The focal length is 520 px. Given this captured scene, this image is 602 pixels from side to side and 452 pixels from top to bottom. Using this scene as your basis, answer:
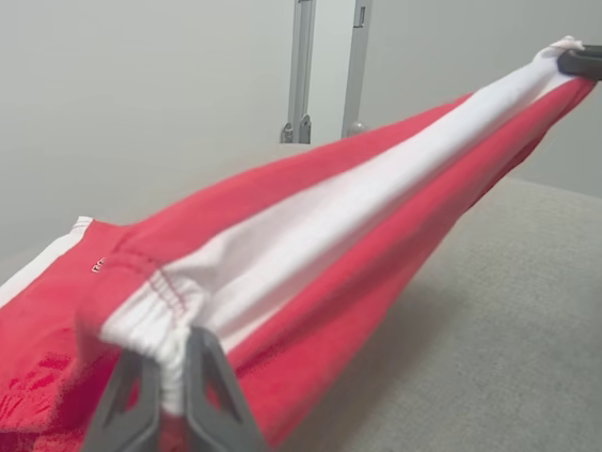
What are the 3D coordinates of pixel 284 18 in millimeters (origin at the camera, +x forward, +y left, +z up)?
(1113, 39, 404)

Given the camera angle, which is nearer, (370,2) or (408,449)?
(408,449)

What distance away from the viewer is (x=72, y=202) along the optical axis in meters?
0.776

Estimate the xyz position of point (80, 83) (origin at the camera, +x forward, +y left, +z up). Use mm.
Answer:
(742, 315, 208)

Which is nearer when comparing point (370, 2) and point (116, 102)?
point (116, 102)

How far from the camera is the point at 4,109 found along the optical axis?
0.649 m

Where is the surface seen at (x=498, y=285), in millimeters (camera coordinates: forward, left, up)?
(429, -145, -47)

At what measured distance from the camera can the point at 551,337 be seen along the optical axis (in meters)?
0.373

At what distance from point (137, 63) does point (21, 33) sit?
20.2 cm

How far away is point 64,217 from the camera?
767 millimetres

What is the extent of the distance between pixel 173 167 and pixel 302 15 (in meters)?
0.437

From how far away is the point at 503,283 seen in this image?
17.05 inches

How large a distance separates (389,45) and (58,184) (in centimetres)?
66.3

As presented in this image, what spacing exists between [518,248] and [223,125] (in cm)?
67.4

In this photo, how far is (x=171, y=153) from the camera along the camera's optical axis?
36.79 inches

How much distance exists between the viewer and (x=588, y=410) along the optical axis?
0.309m

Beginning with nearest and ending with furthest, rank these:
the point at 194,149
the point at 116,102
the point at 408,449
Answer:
the point at 408,449 < the point at 116,102 < the point at 194,149

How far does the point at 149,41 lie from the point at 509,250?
24.42 inches

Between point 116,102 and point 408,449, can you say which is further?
point 116,102

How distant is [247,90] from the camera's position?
3.517 feet

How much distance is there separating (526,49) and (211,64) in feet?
1.665

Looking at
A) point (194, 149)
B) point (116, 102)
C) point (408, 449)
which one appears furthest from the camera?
point (194, 149)

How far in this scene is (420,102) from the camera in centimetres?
107.8
